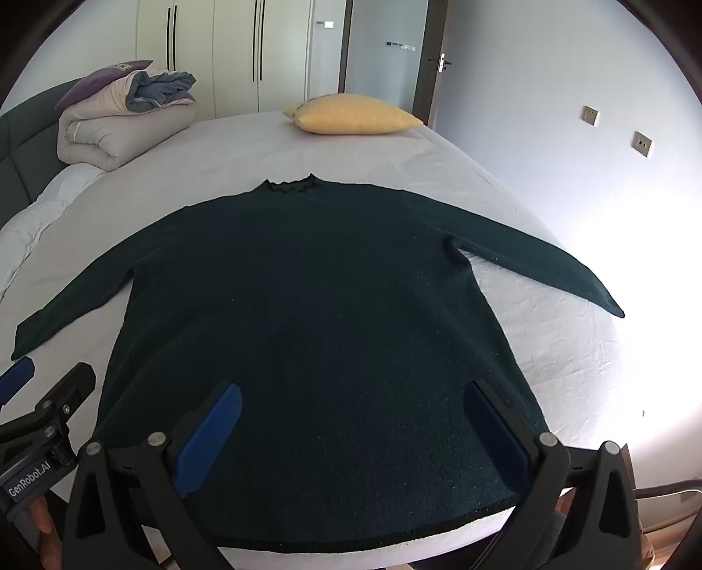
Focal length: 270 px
farther one between pixel (x=289, y=279) and pixel (x=396, y=94) = Pixel (x=396, y=94).
depth order pixel (x=371, y=89) vs pixel (x=251, y=336) - farther = Pixel (x=371, y=89).
pixel (x=510, y=282) camera distance = 28.1 cm.
